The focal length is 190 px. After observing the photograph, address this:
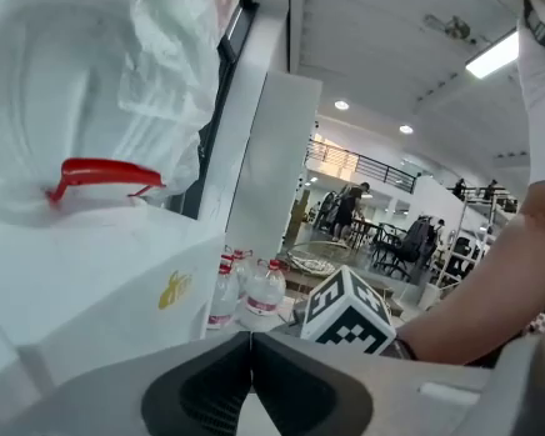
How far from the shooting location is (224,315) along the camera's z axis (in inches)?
36.64

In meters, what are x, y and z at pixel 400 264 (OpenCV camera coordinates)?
(2.427, 0.804, 3.191)

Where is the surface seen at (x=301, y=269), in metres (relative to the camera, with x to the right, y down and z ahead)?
(0.256, 0.432, 1.569)

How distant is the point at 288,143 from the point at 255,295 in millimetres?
1111

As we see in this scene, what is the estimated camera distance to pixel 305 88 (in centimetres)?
129.7

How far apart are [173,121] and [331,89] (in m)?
3.233

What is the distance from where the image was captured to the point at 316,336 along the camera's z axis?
141mm

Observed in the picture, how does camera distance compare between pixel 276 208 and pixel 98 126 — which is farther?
pixel 276 208

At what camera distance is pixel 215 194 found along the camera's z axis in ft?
4.490

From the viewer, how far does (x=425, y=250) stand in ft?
9.275

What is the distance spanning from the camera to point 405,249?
3083mm

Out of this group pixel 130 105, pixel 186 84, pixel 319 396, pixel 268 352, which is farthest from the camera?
pixel 186 84

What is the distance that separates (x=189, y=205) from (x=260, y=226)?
0.576 m

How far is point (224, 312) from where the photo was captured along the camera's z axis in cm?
92.5

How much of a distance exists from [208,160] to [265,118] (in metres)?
0.525

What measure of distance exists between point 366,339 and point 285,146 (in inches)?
53.41

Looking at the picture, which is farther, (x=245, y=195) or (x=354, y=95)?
(x=354, y=95)

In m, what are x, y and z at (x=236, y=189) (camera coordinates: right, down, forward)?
(-0.260, -0.216, 1.382)

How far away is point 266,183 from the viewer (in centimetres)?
137.5

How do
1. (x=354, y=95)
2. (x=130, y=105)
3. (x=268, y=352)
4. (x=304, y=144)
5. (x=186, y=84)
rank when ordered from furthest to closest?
1. (x=354, y=95)
2. (x=304, y=144)
3. (x=186, y=84)
4. (x=130, y=105)
5. (x=268, y=352)

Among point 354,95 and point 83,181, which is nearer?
point 83,181

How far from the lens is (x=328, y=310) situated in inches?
5.96

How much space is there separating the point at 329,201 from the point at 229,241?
3947mm
